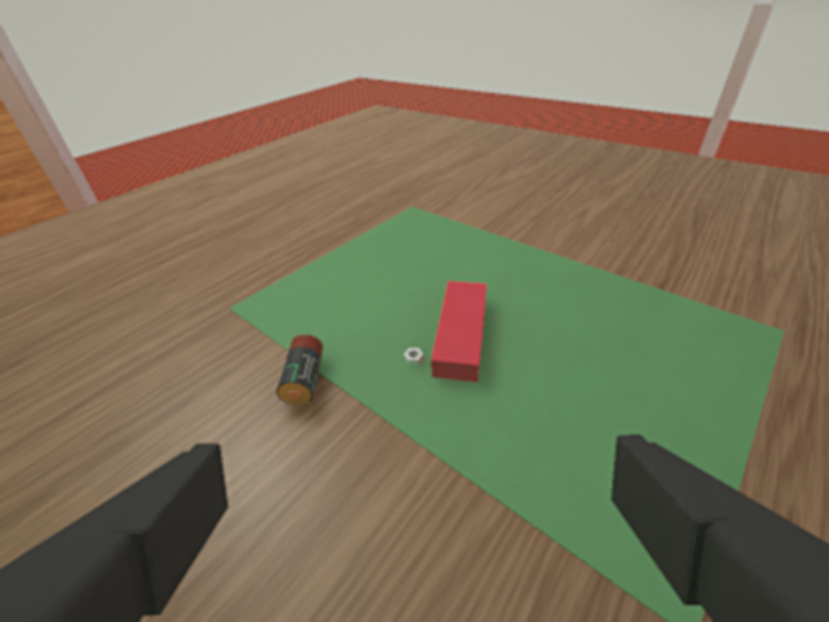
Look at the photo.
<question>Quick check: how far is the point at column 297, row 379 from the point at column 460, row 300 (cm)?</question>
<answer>15.3</answer>
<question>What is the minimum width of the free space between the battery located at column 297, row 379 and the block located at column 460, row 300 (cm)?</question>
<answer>8.6</answer>
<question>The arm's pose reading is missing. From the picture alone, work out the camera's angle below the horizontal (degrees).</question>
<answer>39</answer>
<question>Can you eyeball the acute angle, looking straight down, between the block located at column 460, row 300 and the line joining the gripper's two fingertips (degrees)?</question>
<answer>79</answer>
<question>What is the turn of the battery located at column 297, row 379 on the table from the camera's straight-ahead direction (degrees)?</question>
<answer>1</answer>
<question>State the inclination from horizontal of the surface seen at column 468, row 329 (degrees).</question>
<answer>0</answer>
